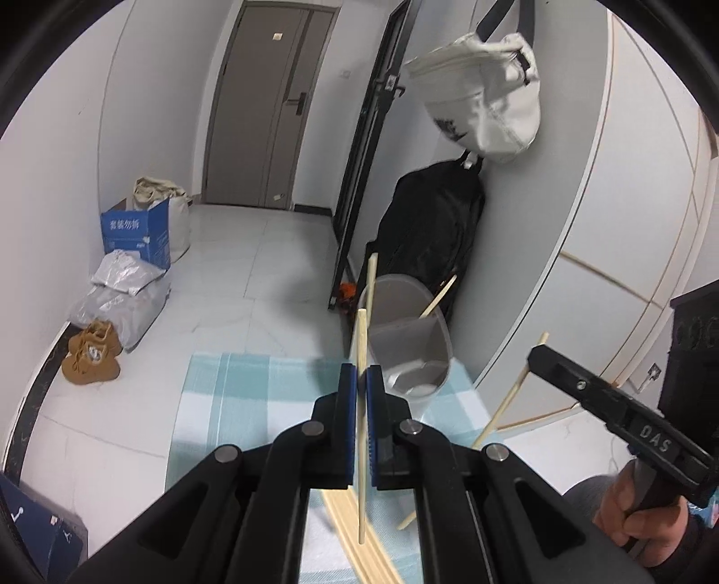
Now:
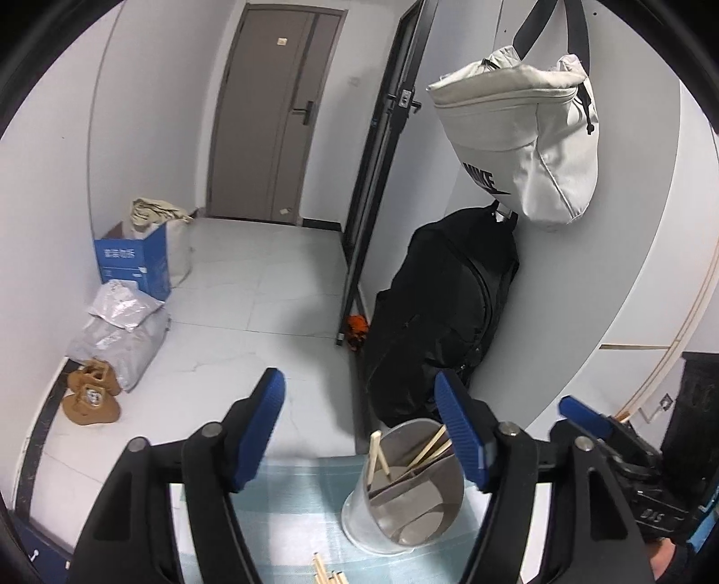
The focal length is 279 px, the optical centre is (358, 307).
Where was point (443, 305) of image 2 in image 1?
[422, 229]
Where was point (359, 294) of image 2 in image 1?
[349, 264]
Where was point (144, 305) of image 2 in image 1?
[147, 271]
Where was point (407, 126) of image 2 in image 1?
[392, 107]
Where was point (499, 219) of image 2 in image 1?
[468, 166]
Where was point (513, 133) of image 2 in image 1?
[464, 86]
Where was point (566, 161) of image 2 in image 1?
[510, 107]
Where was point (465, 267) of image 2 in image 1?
[438, 197]
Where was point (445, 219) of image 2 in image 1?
[423, 169]
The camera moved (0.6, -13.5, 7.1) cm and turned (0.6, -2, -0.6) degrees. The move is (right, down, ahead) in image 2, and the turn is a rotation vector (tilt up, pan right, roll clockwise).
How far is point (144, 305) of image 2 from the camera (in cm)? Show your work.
Same point in image 1: (147, 271)
Lens distortion: too large to triangulate
Depth by eye ≈ 84.3 cm
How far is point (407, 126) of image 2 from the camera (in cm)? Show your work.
Same point in image 1: (392, 107)
Lens distortion: too large to triangulate
Depth by eye ≈ 98.3 cm
